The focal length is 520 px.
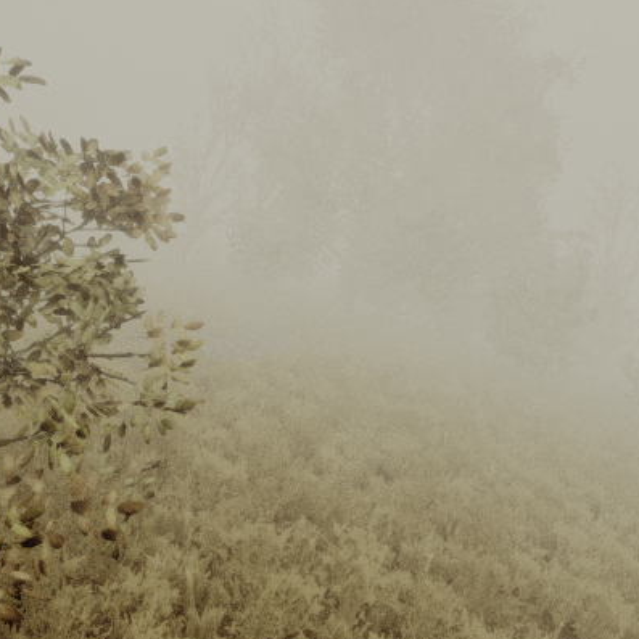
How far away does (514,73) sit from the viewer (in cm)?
2173

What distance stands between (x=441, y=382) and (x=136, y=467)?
10.4 m

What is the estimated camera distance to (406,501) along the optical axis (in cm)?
648

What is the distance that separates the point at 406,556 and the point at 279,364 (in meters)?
7.42

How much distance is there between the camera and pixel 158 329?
427 centimetres

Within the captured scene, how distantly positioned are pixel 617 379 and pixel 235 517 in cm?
3046

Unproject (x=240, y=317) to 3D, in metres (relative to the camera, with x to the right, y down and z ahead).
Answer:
(-2.99, -0.02, 19.53)

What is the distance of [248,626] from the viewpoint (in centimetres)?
391

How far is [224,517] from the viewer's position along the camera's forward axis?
4.92m

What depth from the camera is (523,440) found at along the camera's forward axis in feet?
37.6

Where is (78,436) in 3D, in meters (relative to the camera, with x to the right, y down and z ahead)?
(-1.43, 0.70, 3.02)

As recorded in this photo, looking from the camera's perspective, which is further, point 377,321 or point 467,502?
point 377,321

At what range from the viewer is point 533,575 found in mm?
5711

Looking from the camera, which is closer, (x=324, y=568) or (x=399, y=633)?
(x=399, y=633)

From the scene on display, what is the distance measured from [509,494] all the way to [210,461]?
183 inches

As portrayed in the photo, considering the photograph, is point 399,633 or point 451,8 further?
point 451,8

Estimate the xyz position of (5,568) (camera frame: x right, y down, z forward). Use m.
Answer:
(-1.84, 1.47, 2.95)

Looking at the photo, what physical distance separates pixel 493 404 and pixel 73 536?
39.3ft

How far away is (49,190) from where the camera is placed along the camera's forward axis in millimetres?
3601

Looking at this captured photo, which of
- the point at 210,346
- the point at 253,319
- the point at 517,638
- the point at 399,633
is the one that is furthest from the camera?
the point at 253,319

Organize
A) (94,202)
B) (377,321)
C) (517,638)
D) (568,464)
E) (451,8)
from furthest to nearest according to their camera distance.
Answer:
(377,321), (451,8), (568,464), (517,638), (94,202)

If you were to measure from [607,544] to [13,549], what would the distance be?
6688 mm

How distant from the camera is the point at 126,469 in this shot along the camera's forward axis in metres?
6.06
